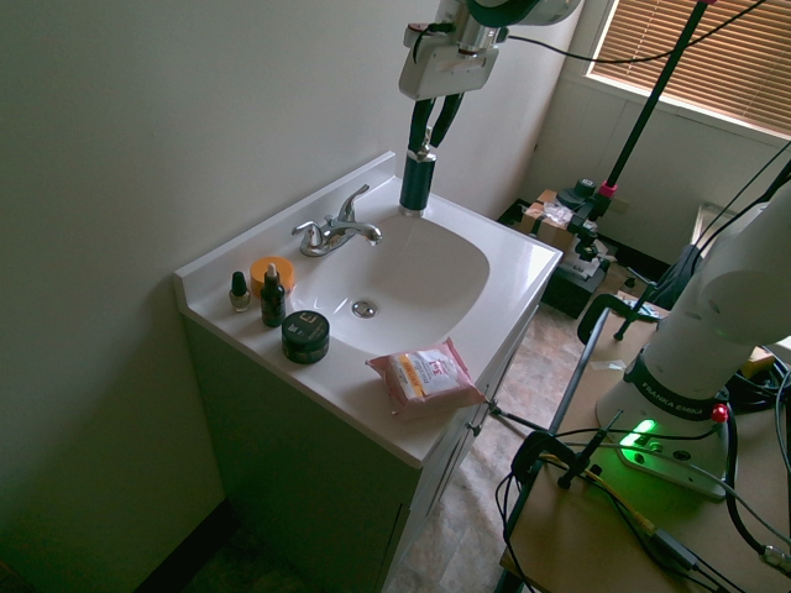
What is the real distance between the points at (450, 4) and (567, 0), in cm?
15.4
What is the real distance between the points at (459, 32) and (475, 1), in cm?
11.8
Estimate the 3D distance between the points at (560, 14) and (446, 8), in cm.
15.3
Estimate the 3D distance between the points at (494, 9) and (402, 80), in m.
0.17
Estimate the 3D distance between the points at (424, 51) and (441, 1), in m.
0.09
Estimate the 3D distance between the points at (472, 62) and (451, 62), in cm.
6.1
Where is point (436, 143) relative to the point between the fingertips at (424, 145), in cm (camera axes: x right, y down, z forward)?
2.2, -0.4, 0.8
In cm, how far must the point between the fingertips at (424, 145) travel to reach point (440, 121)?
4.6
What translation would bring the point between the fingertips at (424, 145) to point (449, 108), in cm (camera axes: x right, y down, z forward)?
3.8, -5.0, -3.3
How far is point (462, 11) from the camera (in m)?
0.66
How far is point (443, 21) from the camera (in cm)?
68.0
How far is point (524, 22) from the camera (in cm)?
58.9
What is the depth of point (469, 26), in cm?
66.8
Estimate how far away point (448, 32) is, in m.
0.68
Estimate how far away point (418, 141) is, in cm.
79.7
